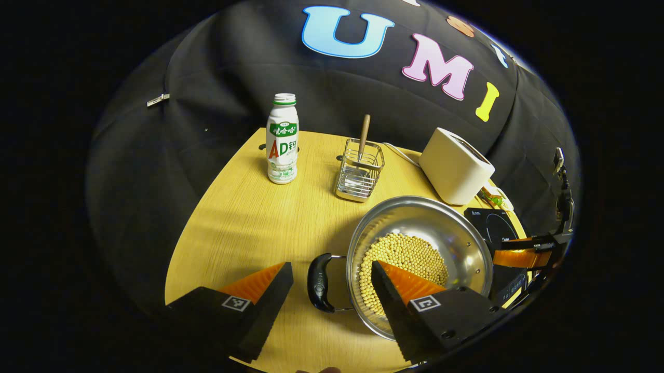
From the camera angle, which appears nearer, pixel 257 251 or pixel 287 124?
pixel 257 251

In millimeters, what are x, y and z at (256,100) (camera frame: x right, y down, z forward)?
(-270, -349, 476)

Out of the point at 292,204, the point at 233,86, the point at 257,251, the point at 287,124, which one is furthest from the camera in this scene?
the point at 233,86

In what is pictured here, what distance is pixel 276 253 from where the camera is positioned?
0.716 ft

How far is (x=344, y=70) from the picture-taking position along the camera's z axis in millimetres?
451

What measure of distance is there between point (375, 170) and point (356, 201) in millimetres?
93

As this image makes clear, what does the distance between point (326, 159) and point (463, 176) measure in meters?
0.37

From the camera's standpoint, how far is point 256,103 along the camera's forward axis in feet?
1.58

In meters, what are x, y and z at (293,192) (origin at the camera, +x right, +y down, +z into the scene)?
(-0.076, 0.014, 0.324)

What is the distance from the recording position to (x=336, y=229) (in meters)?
0.28

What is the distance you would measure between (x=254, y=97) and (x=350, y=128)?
15.62 inches

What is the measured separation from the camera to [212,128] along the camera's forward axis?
0.50m

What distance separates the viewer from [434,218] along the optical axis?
10.25 inches

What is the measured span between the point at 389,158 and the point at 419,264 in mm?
393

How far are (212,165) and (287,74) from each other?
518 mm

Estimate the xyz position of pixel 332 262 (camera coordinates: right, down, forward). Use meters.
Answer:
(0.001, 0.129, 0.224)

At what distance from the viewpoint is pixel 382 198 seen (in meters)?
0.37

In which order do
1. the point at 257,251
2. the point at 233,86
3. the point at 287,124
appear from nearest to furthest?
1. the point at 257,251
2. the point at 287,124
3. the point at 233,86

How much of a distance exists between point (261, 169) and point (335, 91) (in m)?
0.42

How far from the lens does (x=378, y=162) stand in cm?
32.1

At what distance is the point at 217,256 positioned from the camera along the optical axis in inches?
7.30

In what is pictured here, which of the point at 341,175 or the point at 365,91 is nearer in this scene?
the point at 341,175

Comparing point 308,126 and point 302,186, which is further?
point 308,126
